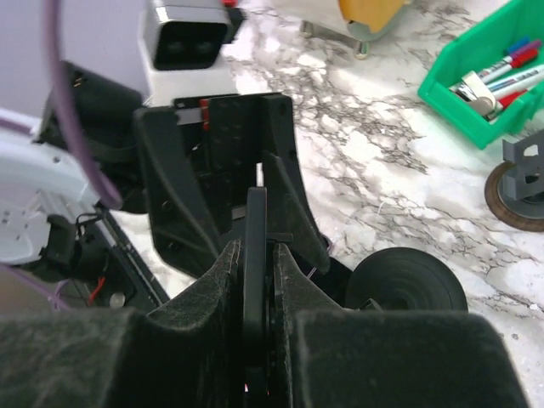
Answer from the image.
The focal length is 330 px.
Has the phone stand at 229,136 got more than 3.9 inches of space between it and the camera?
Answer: yes
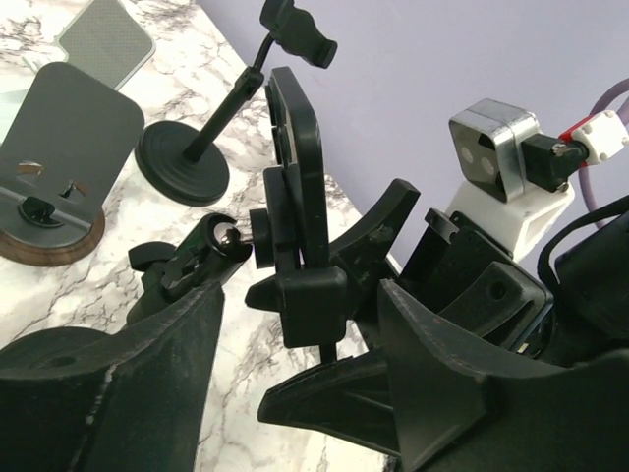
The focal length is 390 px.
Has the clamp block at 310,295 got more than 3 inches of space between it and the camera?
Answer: yes
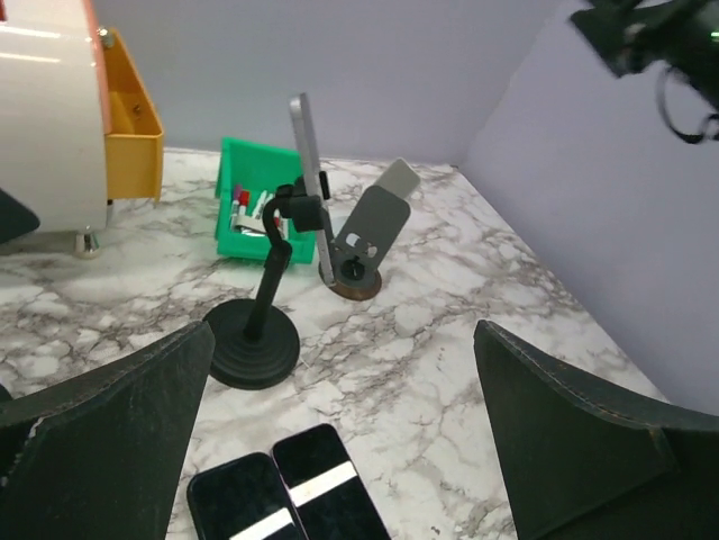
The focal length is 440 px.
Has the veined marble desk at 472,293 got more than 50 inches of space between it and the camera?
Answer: no
